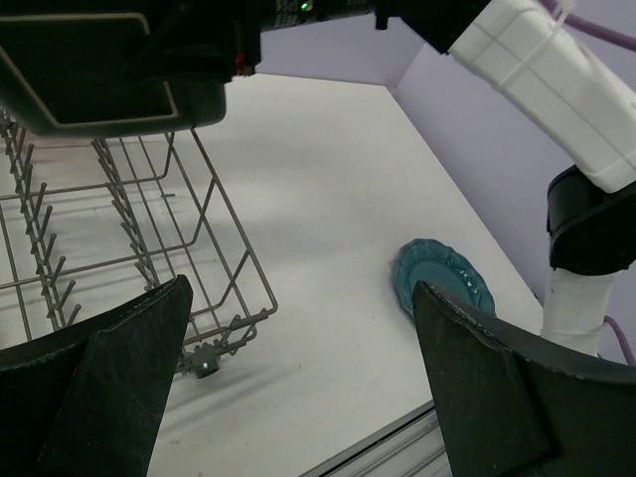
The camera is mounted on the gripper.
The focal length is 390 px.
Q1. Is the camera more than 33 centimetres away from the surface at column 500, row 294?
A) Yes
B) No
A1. A

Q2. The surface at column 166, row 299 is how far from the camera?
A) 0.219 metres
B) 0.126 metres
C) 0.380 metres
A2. B

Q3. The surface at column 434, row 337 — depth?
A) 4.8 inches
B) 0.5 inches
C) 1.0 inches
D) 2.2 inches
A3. A

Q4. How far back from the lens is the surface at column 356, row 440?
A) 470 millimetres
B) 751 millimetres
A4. A

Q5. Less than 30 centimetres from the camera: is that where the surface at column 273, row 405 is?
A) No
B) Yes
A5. A

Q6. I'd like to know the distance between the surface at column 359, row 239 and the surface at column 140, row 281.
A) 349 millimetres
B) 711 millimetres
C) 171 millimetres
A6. A

